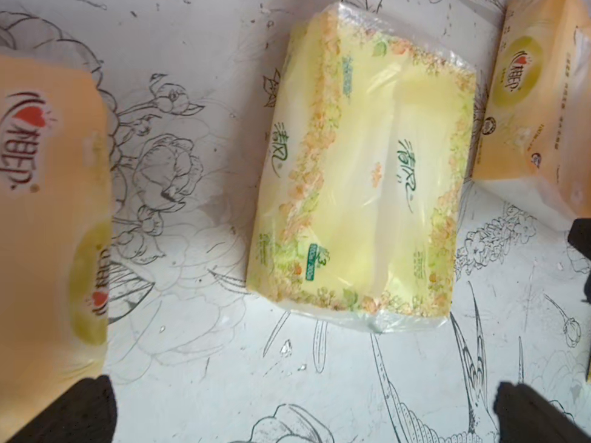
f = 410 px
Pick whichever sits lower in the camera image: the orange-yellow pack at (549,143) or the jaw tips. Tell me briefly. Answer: In the camera image, the jaw tips appear lower than the orange-yellow pack at (549,143).
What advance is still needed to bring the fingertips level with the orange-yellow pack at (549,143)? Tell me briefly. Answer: About 165 mm, forward only.
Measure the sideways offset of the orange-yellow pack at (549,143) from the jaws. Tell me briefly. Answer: For the orange-yellow pack at (549,143): 147 mm to the right.
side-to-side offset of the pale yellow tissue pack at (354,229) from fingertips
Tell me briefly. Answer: Looks like 21 mm to the right.
